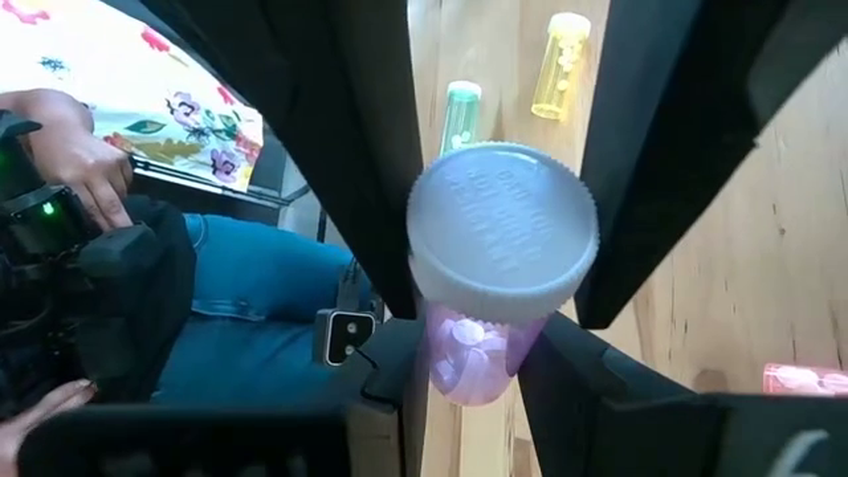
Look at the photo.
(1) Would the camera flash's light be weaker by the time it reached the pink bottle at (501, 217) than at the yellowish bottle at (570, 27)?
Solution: no
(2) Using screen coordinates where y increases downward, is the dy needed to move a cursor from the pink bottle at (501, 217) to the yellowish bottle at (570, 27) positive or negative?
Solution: negative
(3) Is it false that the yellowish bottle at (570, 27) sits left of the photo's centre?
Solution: yes
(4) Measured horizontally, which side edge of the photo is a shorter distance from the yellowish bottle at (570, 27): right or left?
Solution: right
